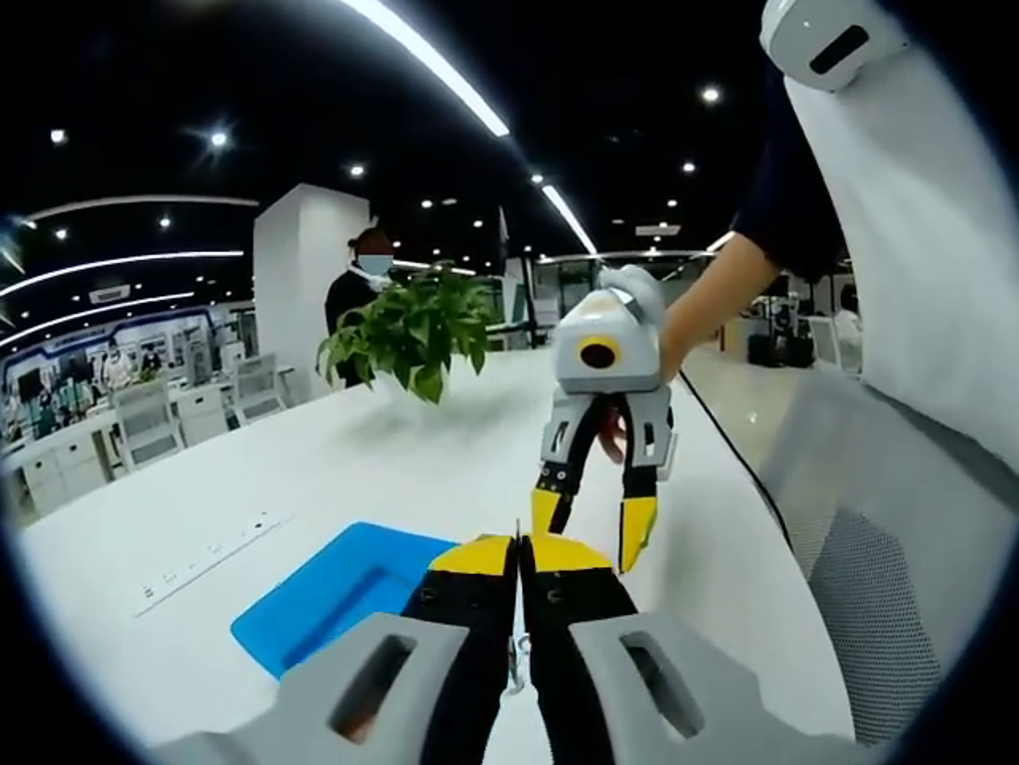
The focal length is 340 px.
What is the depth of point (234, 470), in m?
0.456
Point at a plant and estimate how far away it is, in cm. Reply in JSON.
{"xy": [405, 335], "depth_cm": 61.2}
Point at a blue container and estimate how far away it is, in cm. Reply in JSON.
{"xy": [370, 569], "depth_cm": 25.2}
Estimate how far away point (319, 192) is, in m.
2.616
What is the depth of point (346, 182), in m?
2.945
